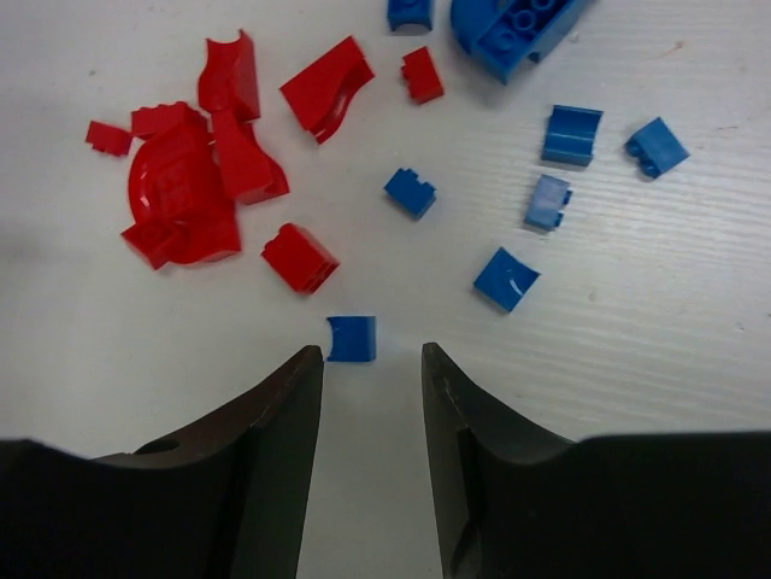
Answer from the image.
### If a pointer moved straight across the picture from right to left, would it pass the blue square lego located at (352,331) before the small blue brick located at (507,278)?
no

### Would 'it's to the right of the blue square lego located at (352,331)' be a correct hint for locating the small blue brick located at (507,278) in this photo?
yes

